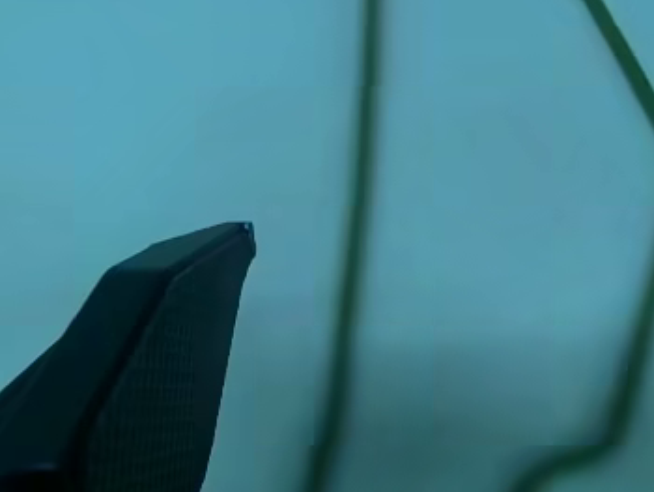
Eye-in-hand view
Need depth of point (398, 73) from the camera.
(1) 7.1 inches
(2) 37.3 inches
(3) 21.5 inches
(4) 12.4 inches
1
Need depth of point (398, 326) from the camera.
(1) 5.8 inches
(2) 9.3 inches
1
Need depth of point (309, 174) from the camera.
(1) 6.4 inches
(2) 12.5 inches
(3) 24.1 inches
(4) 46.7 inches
1
